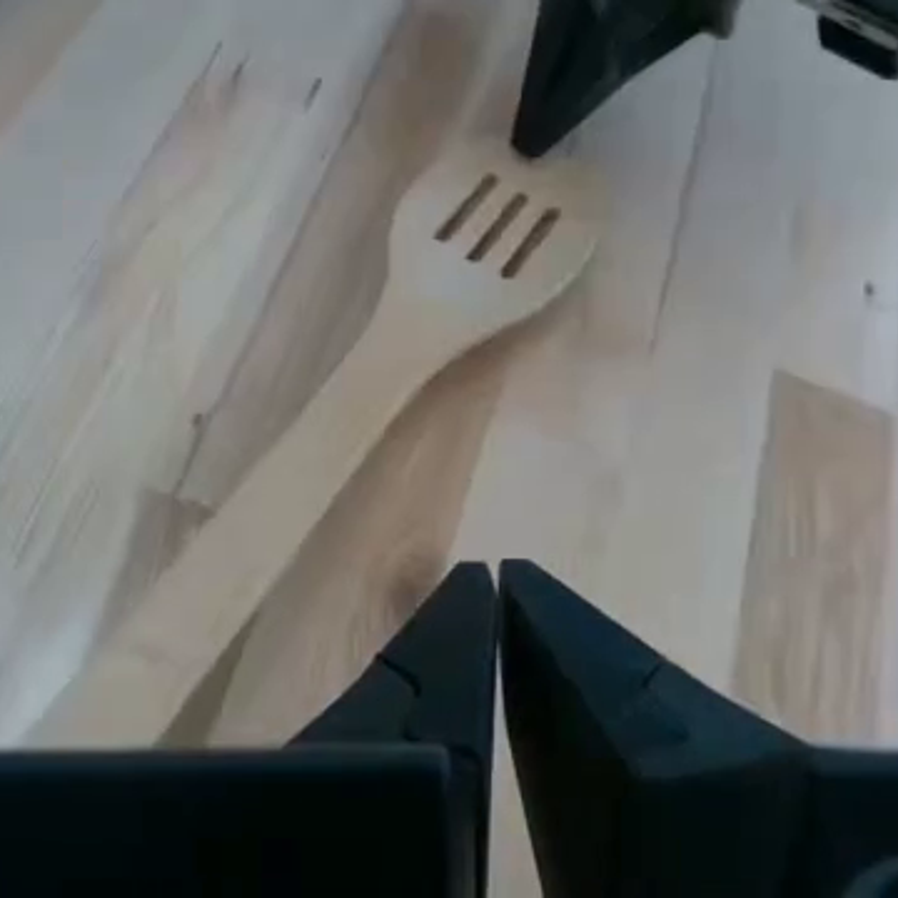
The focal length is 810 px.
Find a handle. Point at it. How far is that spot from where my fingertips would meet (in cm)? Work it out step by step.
Where the fingertips would meet: pixel (501, 598), depth ≈ 11.0 cm
Handle: pixel (118, 702), depth ≈ 19.2 cm
Forward = object depth - fingertip depth = 19.2 - 11.0 = 8.2 cm
Right of the fingertips ≈ -8.4 cm
Down from the fingertips ≈ 3.9 cm
Distance = √(forward² + right² + down²) = √(8.2² + (-8.4)² + 3.9²) = 12.4 cm
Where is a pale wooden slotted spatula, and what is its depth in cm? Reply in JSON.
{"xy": [497, 225], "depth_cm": 27.6}
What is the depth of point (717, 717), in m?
0.06
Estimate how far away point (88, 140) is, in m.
0.26
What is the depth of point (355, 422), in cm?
23.7
